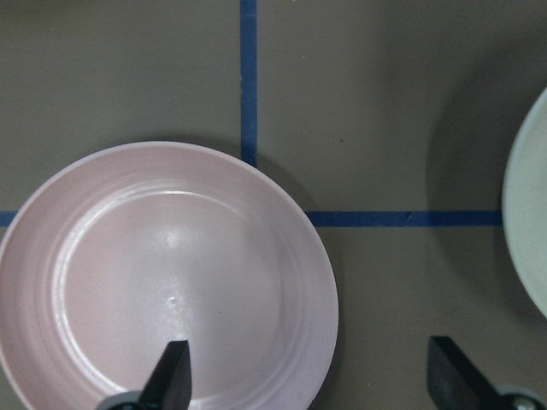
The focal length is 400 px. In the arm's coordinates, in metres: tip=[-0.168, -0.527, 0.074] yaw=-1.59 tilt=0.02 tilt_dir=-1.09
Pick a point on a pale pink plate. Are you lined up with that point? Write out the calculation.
Pale pink plate: at (152, 243)
Where the gripper would land: (293, 282)
Error right in the picture ≈ -0.087 m
Error up in the picture ≈ 0.027 m
Picture right, in the arm's axes = (cos(yaw), sin(yaw)) = (cos(-1.59), sin(-1.59)) = (-0.019, -1.000)
Picture up, in the arm's axes = (-sin(yaw), cos(yaw)) = (1.000, -0.019)
Move = error right × picture right + error up × picture up = -0.087 × (-0.019, -1.000) + 0.027 × (1.000, -0.019) = (0.029, 0.086) m
Target = tip + move = (-0.168, -0.527) + (0.029, 0.086) = (-0.139, -0.441) m
Length of the move = √(0.029² + 0.086²) = 0.091 m
Lined up (within 0.02 m)? 0.091 ≥ 0.02, so no
